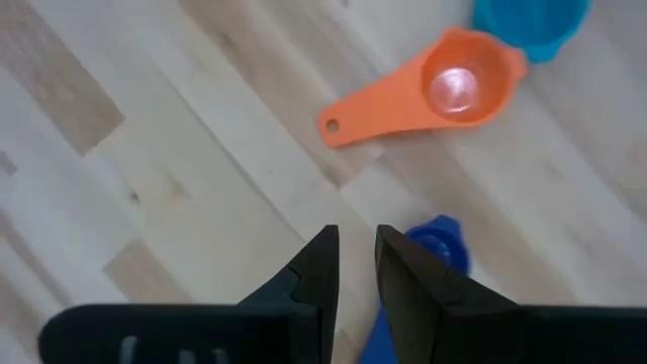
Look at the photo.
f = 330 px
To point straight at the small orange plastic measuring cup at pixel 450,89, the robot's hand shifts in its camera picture up.
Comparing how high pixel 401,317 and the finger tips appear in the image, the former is lower.
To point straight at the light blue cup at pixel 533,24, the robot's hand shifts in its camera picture up.
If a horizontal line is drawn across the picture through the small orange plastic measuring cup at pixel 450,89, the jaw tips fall below it.
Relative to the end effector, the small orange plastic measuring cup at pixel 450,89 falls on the right.
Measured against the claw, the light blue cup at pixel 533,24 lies right.
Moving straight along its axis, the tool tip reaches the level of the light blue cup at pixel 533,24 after 14.7 cm.
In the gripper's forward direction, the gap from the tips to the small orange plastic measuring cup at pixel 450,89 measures 13.5 cm.
